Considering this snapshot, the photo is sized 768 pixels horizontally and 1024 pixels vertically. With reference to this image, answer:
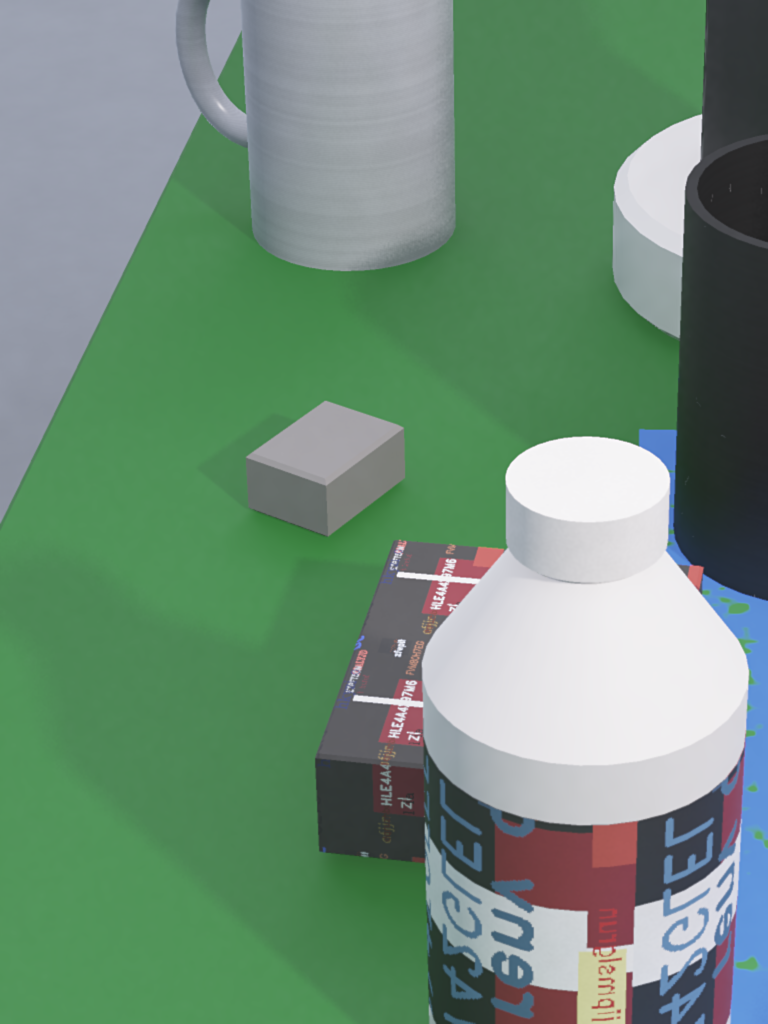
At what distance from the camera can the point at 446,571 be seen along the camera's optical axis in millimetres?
709

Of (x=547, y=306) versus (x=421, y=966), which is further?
(x=547, y=306)

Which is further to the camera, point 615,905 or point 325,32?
point 325,32

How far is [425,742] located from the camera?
1.833ft

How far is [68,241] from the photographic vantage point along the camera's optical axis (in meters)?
2.392

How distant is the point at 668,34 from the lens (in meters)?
1.067

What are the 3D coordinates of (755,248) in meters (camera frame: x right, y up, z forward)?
(0.089, 0.063, 0.697)

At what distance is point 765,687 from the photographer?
713 mm

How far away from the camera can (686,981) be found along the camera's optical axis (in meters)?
0.564

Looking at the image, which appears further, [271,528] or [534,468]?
[271,528]

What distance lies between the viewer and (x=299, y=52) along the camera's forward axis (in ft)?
2.875

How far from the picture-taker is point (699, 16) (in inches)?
42.56

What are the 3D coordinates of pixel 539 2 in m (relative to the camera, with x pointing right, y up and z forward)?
(0.059, 0.192, 1.096)

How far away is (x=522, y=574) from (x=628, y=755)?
3.9 centimetres

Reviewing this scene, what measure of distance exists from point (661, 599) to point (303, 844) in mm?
162

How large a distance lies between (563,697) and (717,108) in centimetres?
36.4

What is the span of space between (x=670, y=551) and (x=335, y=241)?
0.193m

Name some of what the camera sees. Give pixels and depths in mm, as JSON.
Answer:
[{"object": "bottle", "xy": [583, 763], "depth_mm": 529}]
